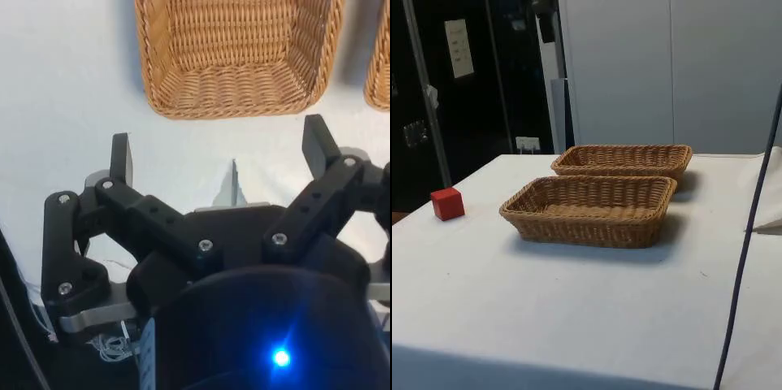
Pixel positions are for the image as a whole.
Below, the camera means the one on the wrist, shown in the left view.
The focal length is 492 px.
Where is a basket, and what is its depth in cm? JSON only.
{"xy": [236, 57], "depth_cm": 57.0}
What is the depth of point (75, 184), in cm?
73.8
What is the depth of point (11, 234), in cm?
82.3
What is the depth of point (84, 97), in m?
0.627
